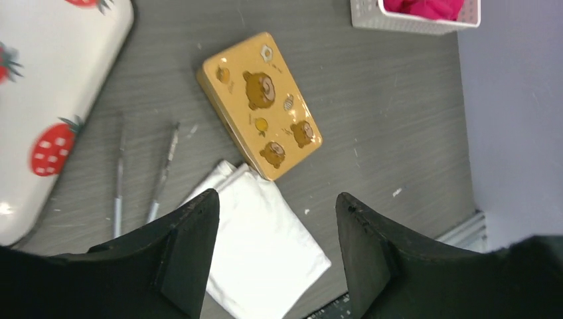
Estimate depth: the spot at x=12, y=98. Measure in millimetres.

320 millimetres

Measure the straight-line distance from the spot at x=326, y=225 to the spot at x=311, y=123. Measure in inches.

8.1 inches

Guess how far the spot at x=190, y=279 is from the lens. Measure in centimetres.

10.4 centimetres

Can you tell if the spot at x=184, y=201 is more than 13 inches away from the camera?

yes

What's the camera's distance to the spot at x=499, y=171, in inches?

28.1 inches

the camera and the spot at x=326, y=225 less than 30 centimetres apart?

no

